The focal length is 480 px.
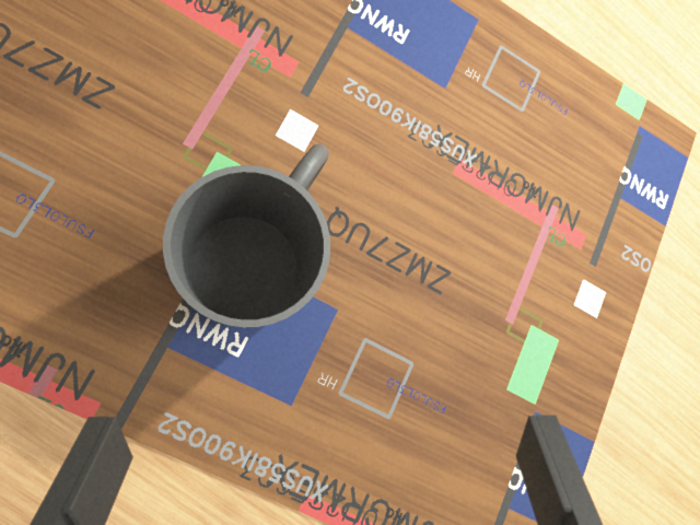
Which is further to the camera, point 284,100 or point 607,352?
point 607,352

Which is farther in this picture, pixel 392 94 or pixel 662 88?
pixel 662 88

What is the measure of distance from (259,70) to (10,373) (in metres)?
0.230

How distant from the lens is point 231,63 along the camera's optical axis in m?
0.308

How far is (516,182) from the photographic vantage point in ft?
1.145

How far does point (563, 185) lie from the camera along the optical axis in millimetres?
358

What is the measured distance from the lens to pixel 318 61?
323 mm

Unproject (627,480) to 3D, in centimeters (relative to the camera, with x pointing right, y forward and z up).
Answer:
(20.0, 34.3, -15.7)

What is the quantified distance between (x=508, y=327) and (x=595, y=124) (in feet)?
0.587

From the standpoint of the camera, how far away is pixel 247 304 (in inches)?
11.34

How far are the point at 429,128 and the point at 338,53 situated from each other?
0.081m

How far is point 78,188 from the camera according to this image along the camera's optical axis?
0.277 metres

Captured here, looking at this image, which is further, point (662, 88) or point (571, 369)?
point (662, 88)

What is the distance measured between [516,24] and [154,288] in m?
0.326

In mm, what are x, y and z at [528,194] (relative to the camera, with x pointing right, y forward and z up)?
(132, 350, 50)

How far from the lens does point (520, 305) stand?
1.105ft

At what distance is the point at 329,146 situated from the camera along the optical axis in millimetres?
318
